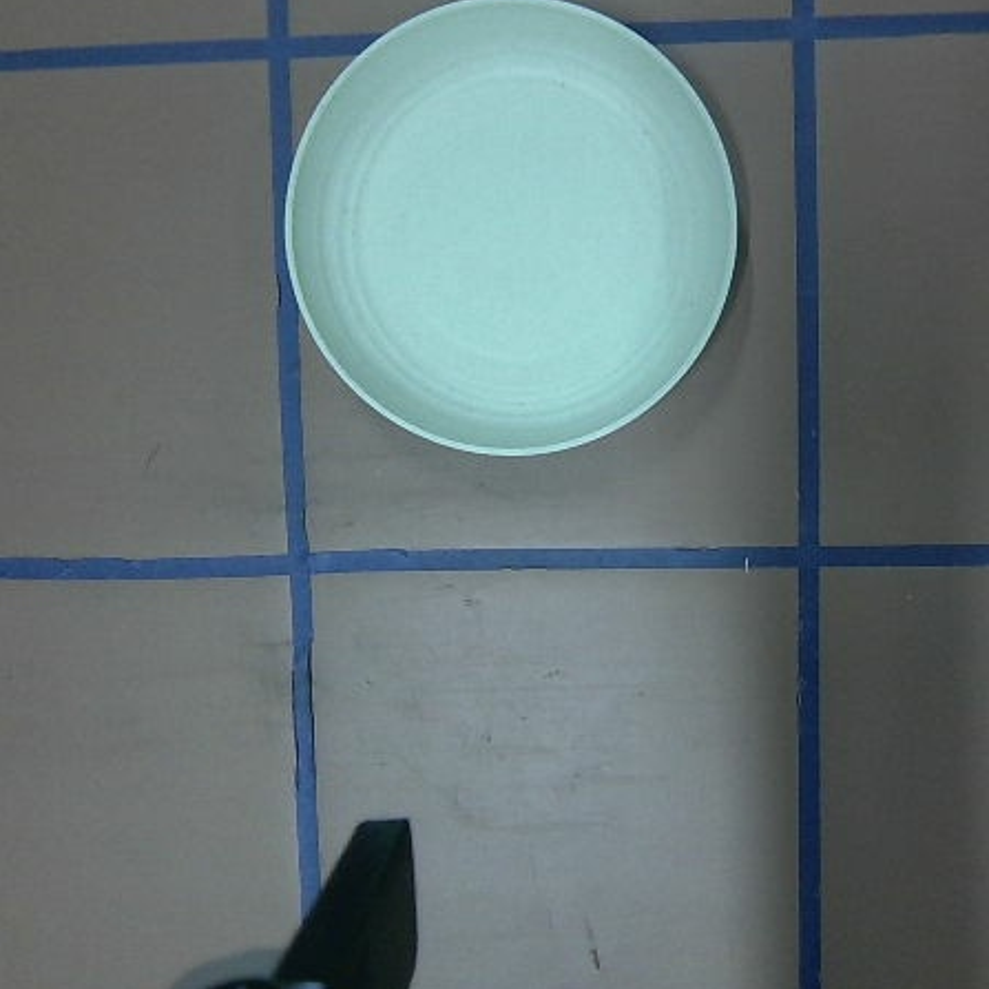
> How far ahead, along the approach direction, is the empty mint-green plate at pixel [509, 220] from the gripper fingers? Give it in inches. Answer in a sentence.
To be level with the empty mint-green plate at pixel [509, 220], the gripper must still advance 12.8 inches.
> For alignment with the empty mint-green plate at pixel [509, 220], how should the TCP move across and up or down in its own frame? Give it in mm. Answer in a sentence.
To center the empty mint-green plate at pixel [509, 220] on the tool axis, the gripper moves 73 millimeters to the left and 140 millimeters up.
